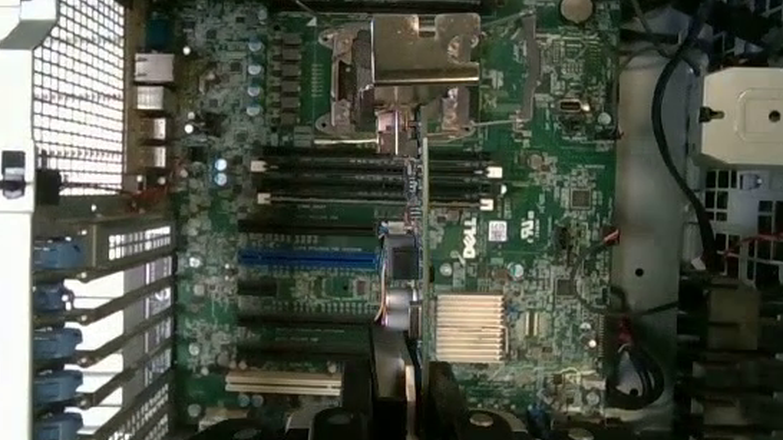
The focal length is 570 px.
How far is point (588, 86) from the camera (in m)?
0.36
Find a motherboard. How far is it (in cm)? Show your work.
Position in the image: (321, 151)
Edges: (176, 184), (613, 176)
Span in the image = √((613 - 176)² + (184 - 176)²) = 437 px
Real span ≈ 28.4 cm
Distance = focal length × real span / span in the image = 570 × 28.4 / 437 = 37.0 cm
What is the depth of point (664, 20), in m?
0.37
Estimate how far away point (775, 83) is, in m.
0.28
